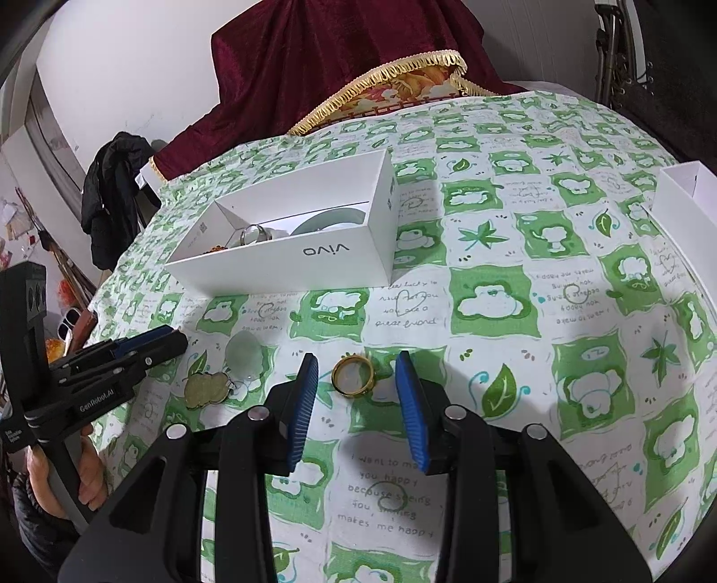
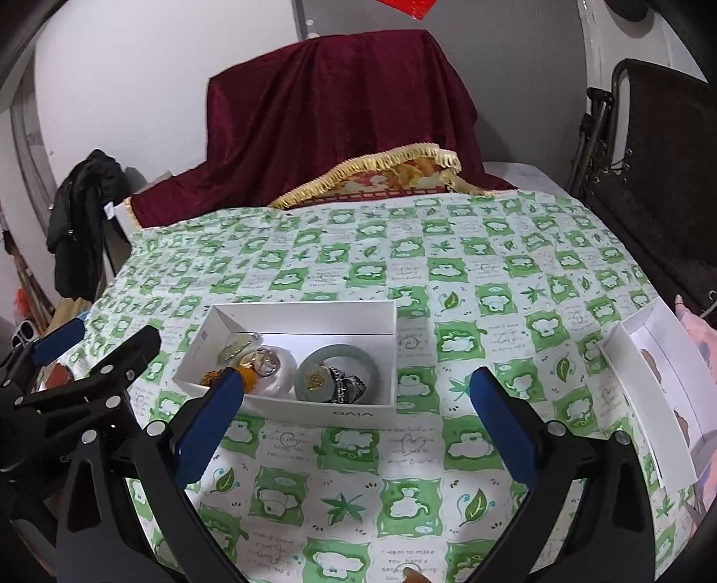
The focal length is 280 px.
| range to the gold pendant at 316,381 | 21 centimeters |
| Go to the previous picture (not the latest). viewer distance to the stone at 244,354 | 16 centimeters |
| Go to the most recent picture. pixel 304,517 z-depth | 14 centimeters |
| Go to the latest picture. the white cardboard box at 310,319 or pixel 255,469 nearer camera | Pixel 255,469 |
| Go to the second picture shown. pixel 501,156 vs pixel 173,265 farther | Pixel 501,156 |
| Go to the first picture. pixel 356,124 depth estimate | 38 centimeters |
